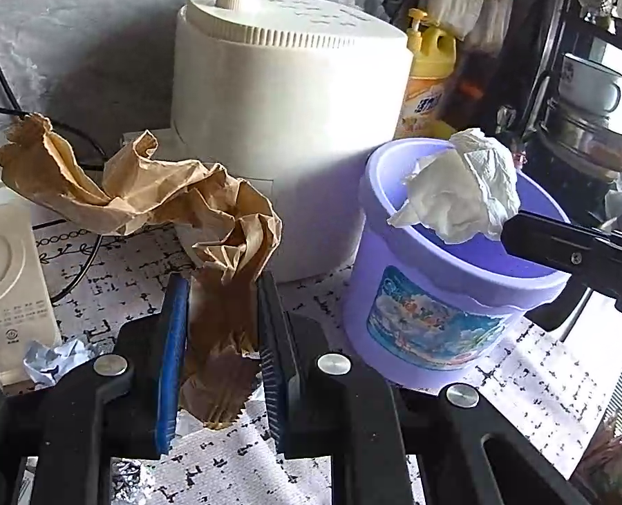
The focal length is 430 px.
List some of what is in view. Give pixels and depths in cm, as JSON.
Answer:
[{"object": "bucket", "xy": [426, 323], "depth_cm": 30.7}, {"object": "crumpled brown paper", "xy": [176, 205], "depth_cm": 11.6}, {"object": "cream cooker", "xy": [287, 96], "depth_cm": 29.3}, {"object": "tissue", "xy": [460, 186], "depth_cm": 19.1}]

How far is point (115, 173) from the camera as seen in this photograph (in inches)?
3.95

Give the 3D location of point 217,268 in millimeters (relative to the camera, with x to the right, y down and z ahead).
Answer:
(-26, 5, 117)

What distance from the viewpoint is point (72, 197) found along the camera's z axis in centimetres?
9.4

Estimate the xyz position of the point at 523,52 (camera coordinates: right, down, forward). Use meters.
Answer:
(0.436, -0.355, 0.690)

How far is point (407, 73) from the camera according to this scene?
35.1 centimetres

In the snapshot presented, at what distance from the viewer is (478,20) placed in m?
0.643

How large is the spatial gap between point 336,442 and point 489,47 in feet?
2.658

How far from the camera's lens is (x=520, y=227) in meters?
0.177

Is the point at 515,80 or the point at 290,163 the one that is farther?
the point at 515,80

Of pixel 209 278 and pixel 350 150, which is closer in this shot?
pixel 209 278

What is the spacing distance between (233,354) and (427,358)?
9.83 inches

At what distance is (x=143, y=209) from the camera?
4.15 inches

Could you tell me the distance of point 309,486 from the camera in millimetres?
292

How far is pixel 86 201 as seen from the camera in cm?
9.7

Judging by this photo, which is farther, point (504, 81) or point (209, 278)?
point (504, 81)

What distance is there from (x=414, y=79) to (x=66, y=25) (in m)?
0.507

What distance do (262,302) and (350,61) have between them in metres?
0.243
